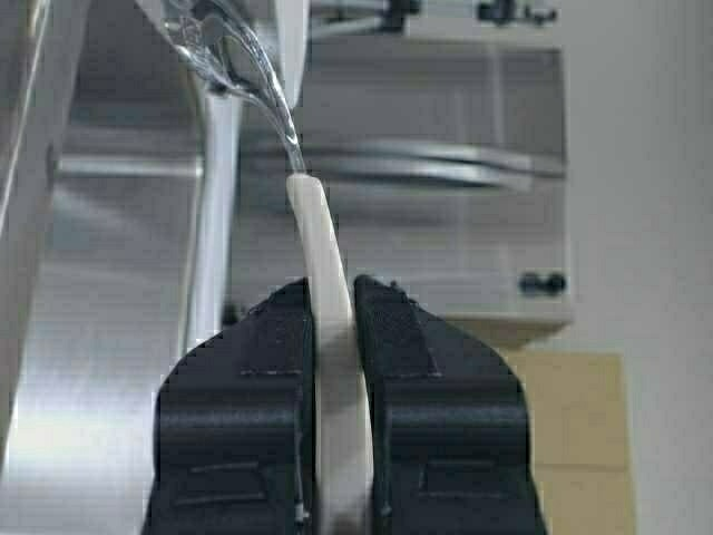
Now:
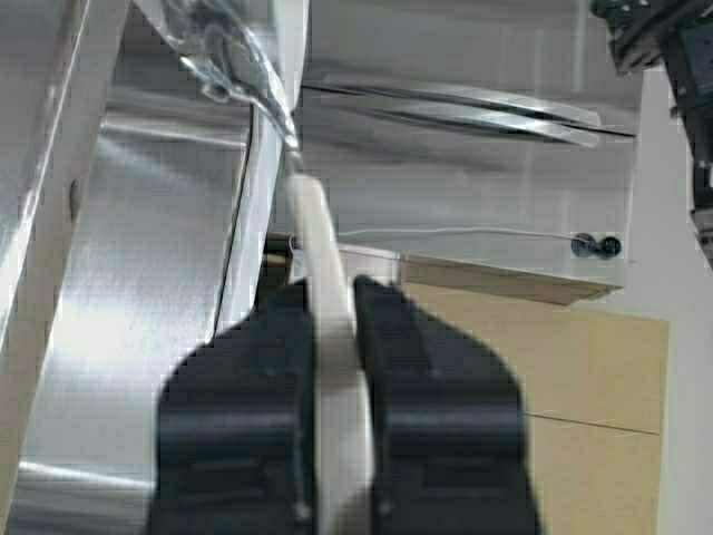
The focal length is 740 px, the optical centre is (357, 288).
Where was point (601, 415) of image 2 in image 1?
[567, 453]
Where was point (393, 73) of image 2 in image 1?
[328, 135]
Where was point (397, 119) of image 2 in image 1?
[336, 179]
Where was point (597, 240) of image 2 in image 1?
[543, 276]
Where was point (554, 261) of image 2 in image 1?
[503, 302]
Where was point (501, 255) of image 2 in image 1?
[452, 302]
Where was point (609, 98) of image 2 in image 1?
[537, 144]
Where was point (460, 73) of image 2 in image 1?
[393, 130]
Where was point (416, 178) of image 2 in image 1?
[360, 234]
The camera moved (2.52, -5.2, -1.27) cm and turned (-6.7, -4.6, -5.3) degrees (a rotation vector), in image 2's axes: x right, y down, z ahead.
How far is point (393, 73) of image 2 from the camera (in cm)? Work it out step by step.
In image 1: (328, 135)
Lens distortion: small
Corrected for the turn = (328, 135) rotated by (6.7, 4.6, 5.3) degrees = (406, 43)
Disparity in y = 43 - 73 = -30 px
Pixels from centre = 43 - 288 = -245 px
Depth = (focal length * move down - pixels from centre * move ahead) / disparity = (740 * (-5.2) - (-245) * (-1.27)) / (-30) = (-3848 - 311.15) / (-30) = -4159.15 / (-30) = 138.6 cm
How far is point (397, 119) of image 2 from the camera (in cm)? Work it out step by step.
In image 1: (336, 179)
Lens distortion: small
Corrected for the turn = (336, 179) rotated by (6.7, 4.6, 5.3) degrees = (410, 90)
Disparity in y = 90 - 119 = -29 px
Pixels from centre = 90 - 288 = -198 px
Depth = (focal length * move down - pixels from centre * move ahead) / disparity = (740 * (-5.2) - (-198) * (-1.27)) / (-29) = (-3848 - 251.46) / (-29) = -4099.46 / (-29) = 141.4 cm
